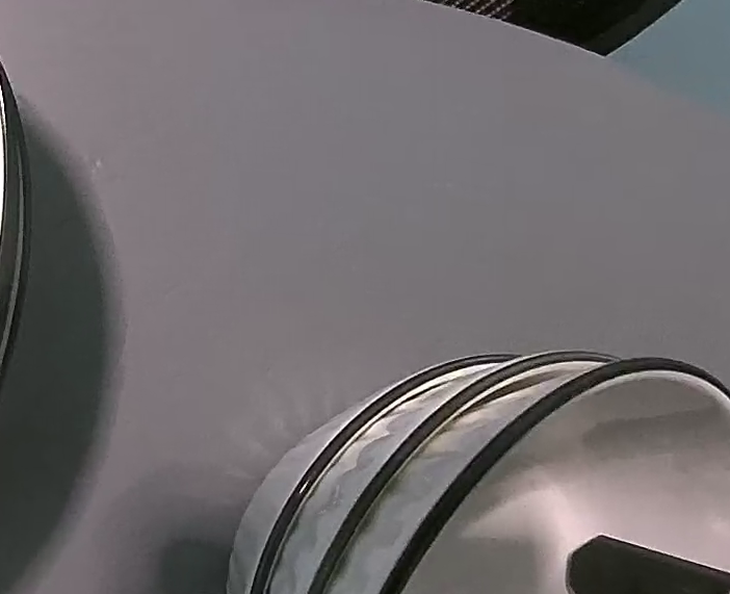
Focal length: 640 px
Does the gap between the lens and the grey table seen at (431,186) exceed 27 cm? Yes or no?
no
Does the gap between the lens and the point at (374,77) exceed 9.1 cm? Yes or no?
yes
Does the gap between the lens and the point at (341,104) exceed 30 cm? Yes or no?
no
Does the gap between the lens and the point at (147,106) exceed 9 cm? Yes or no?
yes
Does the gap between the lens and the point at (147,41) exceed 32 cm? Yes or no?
no
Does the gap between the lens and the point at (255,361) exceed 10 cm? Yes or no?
yes
